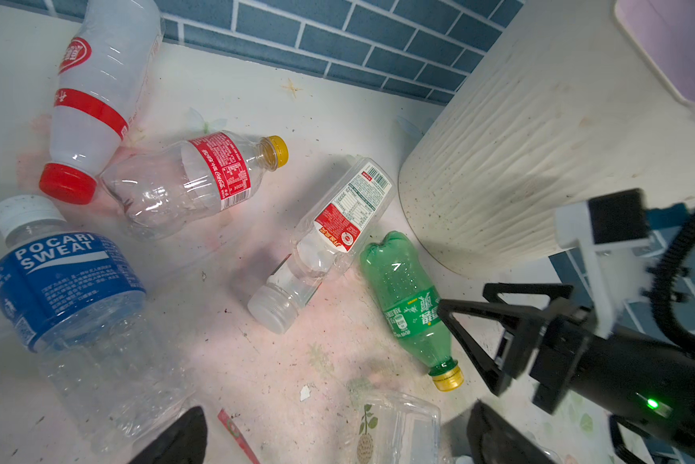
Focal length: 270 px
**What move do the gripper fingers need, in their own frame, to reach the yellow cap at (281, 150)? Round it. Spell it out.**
left: six centimetres, up: five centimetres and forward: twenty-three centimetres

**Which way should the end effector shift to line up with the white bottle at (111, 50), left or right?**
left

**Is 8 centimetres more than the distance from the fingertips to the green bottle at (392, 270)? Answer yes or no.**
no

